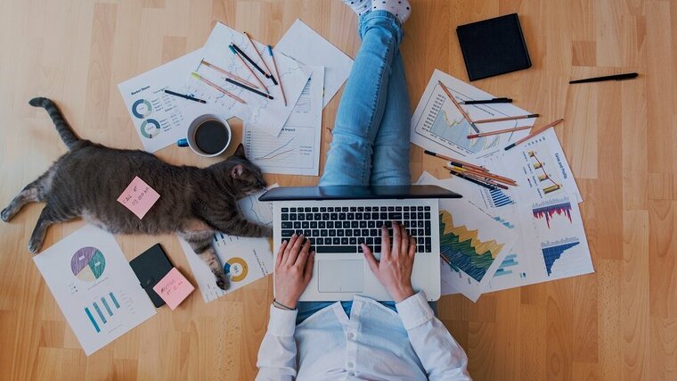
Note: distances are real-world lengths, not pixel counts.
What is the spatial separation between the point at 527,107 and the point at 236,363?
1.15 meters

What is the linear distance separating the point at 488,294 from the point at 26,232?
4.56 feet

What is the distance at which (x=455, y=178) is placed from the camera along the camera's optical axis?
4.18 ft

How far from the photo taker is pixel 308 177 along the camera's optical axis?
1287mm

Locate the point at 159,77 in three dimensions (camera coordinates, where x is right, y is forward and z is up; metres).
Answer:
(-0.55, 1.32, 0.35)

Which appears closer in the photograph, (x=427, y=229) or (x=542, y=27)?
(x=427, y=229)

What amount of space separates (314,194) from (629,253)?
95 centimetres

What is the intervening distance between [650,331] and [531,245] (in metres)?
0.41

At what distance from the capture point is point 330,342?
3.29 feet

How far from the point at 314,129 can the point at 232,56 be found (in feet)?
1.12

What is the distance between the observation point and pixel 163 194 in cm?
124

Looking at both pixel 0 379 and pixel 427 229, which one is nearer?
pixel 427 229

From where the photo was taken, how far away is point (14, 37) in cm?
134

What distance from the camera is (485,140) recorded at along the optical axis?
128 centimetres

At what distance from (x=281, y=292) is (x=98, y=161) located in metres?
0.67

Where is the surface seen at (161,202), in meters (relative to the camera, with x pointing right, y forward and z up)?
(-0.51, 1.23, -0.04)

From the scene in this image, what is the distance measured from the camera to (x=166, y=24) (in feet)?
4.37

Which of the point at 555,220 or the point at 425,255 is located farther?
the point at 555,220

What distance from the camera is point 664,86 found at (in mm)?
1284

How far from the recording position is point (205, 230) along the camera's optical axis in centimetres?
125

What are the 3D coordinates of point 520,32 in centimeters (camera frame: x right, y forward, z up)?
(55, 129, 47)
